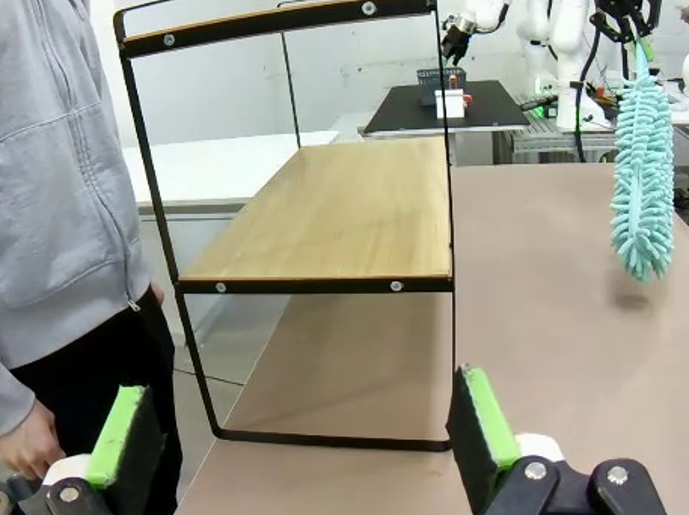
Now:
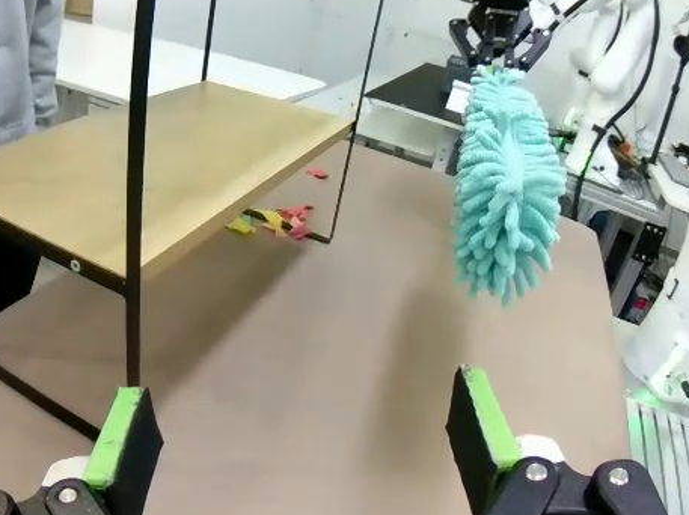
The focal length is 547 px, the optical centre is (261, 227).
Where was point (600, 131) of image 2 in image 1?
[578, 86]
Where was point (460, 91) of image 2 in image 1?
[447, 98]
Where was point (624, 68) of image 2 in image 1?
[578, 23]
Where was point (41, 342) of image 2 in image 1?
[297, 404]
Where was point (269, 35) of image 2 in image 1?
[241, 112]
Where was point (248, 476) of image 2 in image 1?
[535, 420]
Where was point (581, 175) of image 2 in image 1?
[576, 130]
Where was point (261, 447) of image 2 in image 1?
[527, 398]
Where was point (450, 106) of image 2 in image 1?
[440, 115]
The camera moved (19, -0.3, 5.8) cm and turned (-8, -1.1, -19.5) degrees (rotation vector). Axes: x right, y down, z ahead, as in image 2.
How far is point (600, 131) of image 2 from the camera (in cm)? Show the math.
In image 1: (578, 86)
Lens distortion: too large to triangulate
Estimated depth ≈ 154.8 cm
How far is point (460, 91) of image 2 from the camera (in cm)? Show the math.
In image 1: (447, 98)
Lens distortion: too large to triangulate
Estimated depth ≈ 178.0 cm
